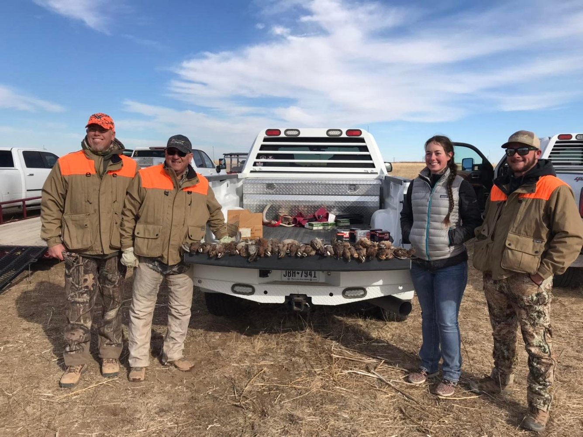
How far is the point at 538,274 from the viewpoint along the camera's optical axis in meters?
2.62

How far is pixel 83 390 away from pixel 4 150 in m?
10.3

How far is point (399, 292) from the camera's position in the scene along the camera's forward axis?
3523mm

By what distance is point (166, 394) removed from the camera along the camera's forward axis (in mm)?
3170

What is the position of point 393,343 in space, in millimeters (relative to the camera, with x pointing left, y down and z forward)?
(-987, 1204, 4086)

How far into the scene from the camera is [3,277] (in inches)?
201

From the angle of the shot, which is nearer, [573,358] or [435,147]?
[435,147]

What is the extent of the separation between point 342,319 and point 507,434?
2129 mm

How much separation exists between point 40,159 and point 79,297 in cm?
1031

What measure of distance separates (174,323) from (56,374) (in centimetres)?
102

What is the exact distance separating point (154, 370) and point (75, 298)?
2.86ft

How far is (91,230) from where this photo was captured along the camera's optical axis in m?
3.22

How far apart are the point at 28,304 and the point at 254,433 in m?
3.83

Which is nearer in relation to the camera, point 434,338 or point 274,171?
point 434,338

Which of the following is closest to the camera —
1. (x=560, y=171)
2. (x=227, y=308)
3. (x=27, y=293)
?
(x=227, y=308)

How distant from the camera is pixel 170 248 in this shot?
328cm

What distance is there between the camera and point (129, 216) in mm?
3303

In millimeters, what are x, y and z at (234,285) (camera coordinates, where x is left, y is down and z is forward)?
(483, 570, 3596)

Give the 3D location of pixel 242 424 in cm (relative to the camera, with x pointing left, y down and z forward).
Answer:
(32, 136, 278)

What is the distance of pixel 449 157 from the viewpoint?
307cm

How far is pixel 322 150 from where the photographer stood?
19.9 feet

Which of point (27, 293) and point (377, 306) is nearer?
point (377, 306)

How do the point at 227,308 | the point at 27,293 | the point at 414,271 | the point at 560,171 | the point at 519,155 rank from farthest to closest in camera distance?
the point at 560,171
the point at 27,293
the point at 227,308
the point at 414,271
the point at 519,155
